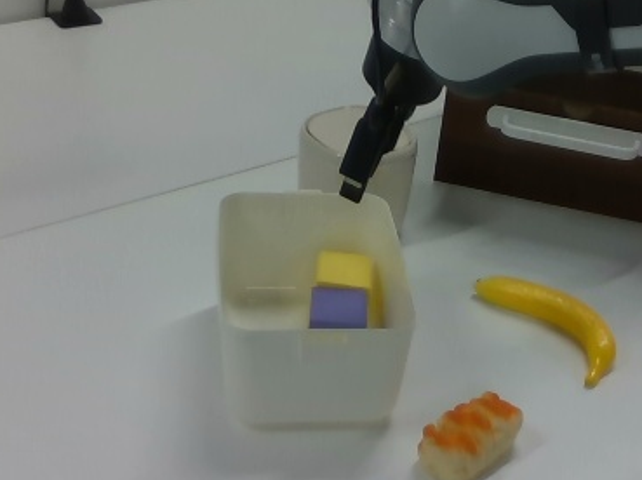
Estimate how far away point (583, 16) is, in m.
0.670
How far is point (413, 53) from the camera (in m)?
0.870
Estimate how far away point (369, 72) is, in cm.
91.6
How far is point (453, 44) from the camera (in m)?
0.719
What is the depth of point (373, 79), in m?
0.913
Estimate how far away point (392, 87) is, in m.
0.905
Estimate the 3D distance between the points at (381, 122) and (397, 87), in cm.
3.4
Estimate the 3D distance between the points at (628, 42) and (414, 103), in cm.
28.1
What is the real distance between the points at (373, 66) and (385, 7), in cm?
6.2
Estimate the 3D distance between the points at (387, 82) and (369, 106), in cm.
4.8
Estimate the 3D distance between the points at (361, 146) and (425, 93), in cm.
7.2
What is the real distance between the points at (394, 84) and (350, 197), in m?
0.125
